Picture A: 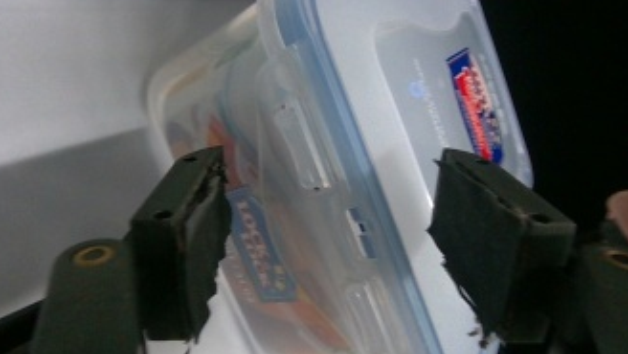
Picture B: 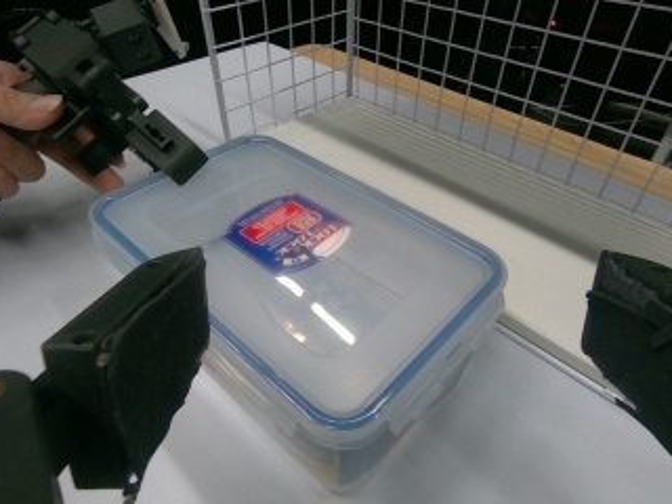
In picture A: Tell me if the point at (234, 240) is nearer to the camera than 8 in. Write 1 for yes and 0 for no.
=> 1
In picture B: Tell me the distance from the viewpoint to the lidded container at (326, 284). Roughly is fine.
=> 8 in
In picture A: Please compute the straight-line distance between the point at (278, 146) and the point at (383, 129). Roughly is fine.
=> 1 in
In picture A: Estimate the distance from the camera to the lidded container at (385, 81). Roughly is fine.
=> 4 in
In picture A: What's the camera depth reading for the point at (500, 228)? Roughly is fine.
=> 3 in
